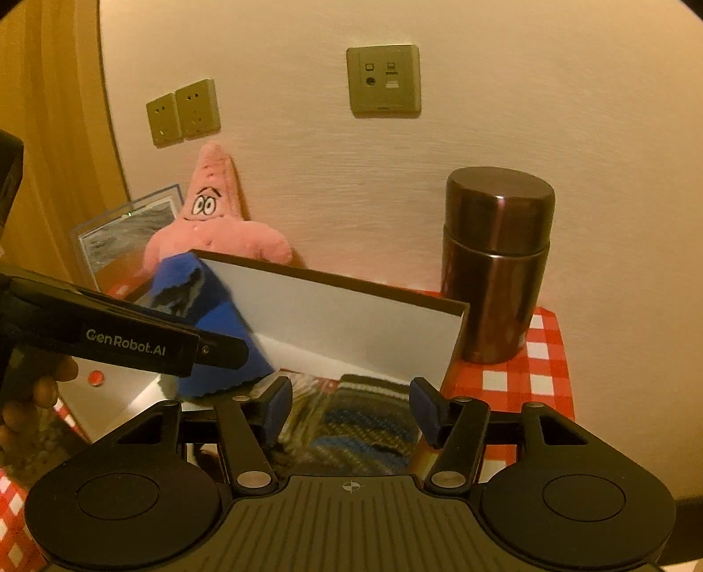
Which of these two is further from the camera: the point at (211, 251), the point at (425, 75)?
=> I'd go with the point at (211, 251).
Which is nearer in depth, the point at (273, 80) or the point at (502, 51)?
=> Going with the point at (502, 51).
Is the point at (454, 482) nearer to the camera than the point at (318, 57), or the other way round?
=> The point at (454, 482).
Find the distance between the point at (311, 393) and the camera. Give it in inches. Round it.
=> I'd say 13 inches.
